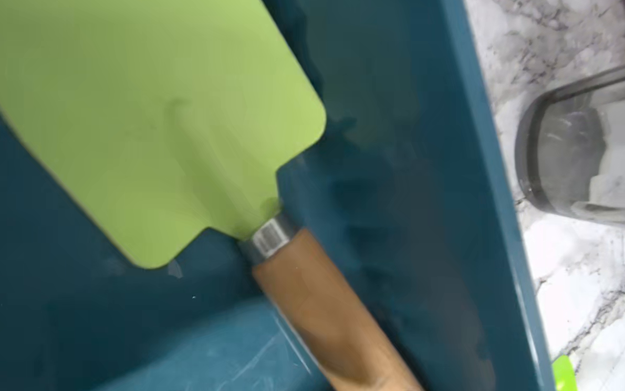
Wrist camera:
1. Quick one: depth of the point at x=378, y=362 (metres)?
Somewhere near 0.108 metres.
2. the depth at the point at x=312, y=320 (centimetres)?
Its depth is about 10.6 centimetres.
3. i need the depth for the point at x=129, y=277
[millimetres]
Its depth is about 98 millimetres.
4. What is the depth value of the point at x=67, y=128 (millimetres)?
The depth is 85 millimetres.
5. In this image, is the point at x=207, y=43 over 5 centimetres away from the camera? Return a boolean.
true
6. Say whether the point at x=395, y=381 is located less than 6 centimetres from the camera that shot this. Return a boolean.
false
